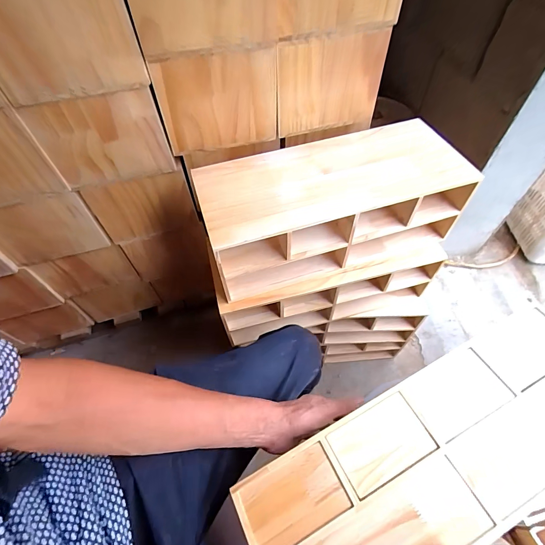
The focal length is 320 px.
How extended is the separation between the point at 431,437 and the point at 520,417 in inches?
4.13

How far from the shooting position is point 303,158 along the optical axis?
0.564 m

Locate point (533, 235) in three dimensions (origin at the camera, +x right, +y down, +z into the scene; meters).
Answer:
(0.895, -0.127, 1.086)

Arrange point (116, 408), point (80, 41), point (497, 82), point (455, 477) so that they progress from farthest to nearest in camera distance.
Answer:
point (497, 82) > point (80, 41) > point (455, 477) > point (116, 408)

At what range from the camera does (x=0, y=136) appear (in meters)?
0.493

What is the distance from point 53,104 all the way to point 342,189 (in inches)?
18.21

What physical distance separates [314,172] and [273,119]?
0.129 m

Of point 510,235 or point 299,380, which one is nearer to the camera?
point 299,380

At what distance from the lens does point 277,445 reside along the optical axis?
0.400m

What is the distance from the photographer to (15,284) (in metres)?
0.723

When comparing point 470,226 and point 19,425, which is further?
point 470,226

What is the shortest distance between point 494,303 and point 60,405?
120.1 cm

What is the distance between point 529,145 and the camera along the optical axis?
0.767m

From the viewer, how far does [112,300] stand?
0.886m

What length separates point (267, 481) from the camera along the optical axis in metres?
0.358

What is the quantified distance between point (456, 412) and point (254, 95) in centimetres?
54.8

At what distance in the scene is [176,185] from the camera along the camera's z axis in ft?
2.103

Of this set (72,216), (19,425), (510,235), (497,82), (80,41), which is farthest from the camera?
(510,235)

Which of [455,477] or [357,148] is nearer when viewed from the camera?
[455,477]

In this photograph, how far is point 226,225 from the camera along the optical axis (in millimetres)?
481

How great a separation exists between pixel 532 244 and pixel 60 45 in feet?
4.442

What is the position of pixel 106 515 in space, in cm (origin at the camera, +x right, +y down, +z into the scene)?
(-16.6, 24.3, 31.6)

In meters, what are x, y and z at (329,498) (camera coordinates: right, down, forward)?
(0.062, 0.246, 0.344)
